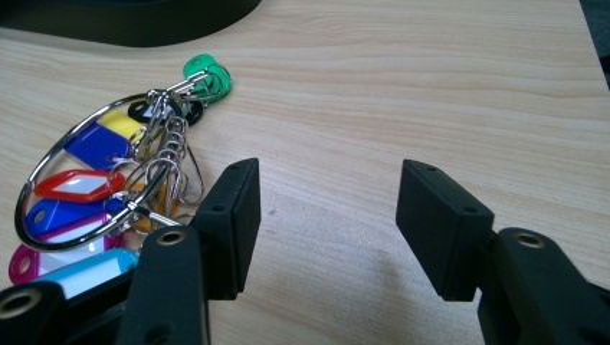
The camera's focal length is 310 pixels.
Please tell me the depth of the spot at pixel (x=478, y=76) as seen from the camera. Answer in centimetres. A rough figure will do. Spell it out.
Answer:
eighteen centimetres
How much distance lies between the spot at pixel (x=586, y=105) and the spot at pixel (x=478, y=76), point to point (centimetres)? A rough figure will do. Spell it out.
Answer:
five centimetres
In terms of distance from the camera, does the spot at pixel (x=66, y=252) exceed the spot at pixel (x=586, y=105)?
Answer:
no
